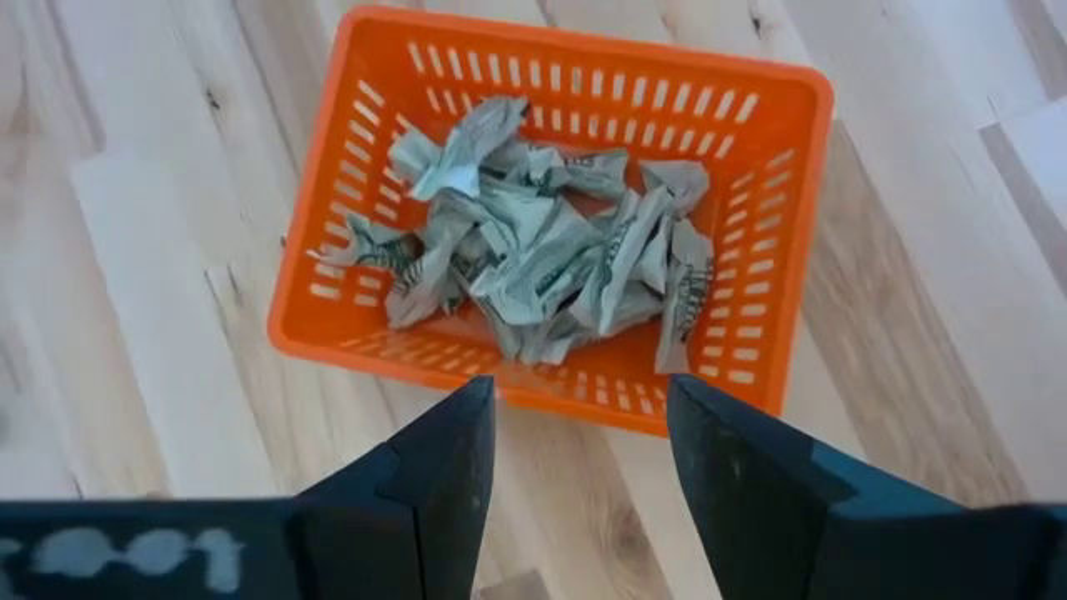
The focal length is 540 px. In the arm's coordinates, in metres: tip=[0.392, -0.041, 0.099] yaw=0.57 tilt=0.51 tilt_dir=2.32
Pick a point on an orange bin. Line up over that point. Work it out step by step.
Orange bin: pixel (724, 110)
Where the gripper would land: (589, 396)
Offset right in the picture ≈ 0.046 m
Offset up in the picture ≈ 0.093 m
Picture right, in the arm's axes = (cos(yaw), sin(yaw)) = (cos(0.57), sin(0.57)) = (0.842, 0.540)
Picture up, in the arm's axes = (-sin(yaw), cos(yaw)) = (-0.540, 0.842)
Move = offset right × picture right + offset up × picture up = 0.046 × (0.842, 0.540) + 0.093 × (-0.540, 0.842) = (-0.011, 0.103) m
New position = tip + move = (0.392, -0.041) + (-0.011, 0.103) = (0.381, 0.062) m
Distance to move = √((-0.011)² + 0.103²) = 0.104 m
Lined up already (within 0.02 m)? 0.104 ≥ 0.02, so no
